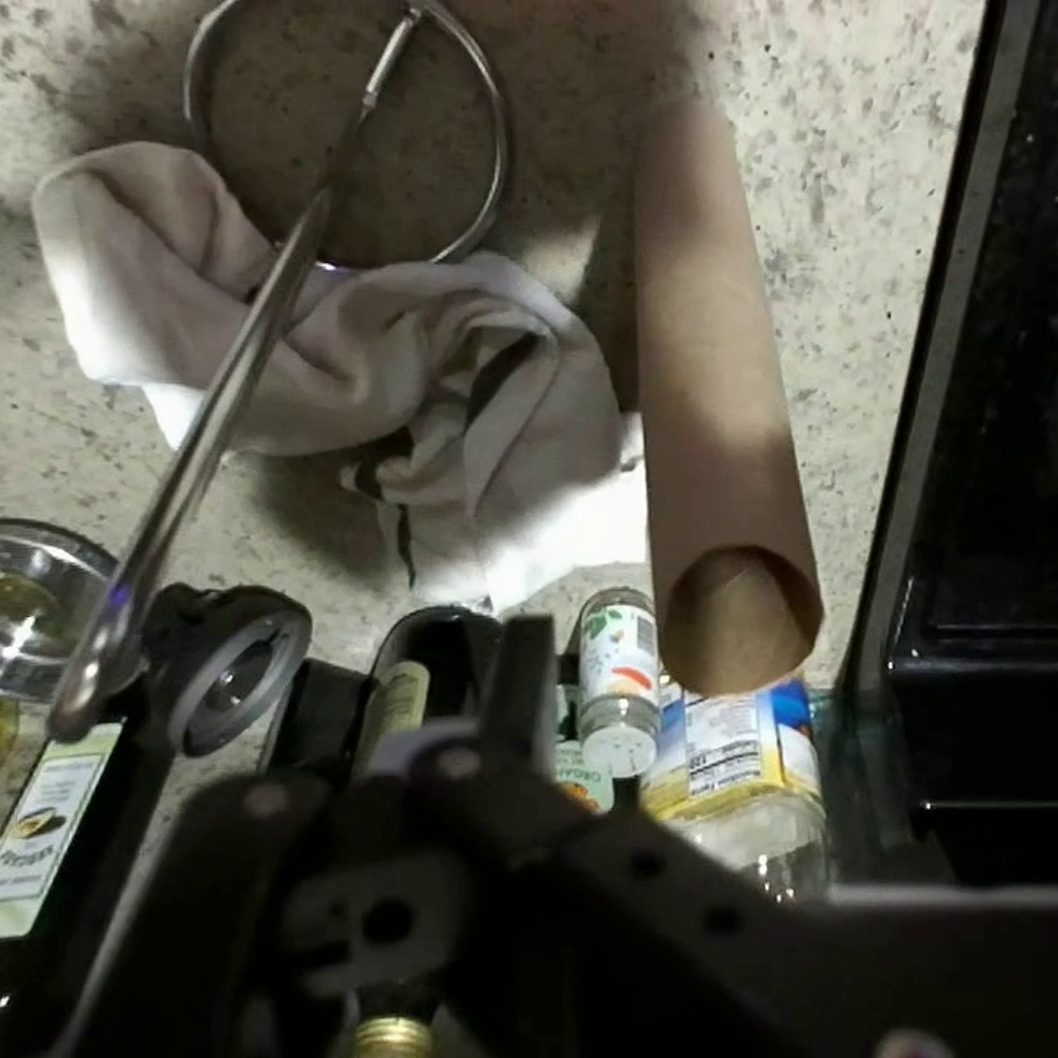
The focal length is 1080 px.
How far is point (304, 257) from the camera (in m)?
0.36
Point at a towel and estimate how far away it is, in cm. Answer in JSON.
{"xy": [432, 376], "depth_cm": 47.2}
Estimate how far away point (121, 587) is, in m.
0.22
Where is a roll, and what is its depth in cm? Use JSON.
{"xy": [732, 553], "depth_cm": 26.2}
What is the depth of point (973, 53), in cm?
43.4
